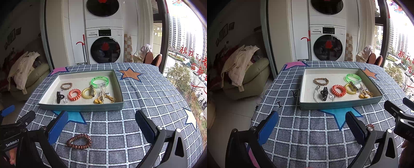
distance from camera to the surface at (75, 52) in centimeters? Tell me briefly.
122.9 cm from the camera.
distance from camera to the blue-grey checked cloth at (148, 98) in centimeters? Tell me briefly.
25.1 cm from the camera.
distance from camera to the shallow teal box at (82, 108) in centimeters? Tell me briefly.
21.6 cm from the camera.
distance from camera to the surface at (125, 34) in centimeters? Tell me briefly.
107.5 cm from the camera.
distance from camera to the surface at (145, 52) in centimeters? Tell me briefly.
81.3 cm from the camera.
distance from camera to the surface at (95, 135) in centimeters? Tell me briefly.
16.9 cm from the camera.
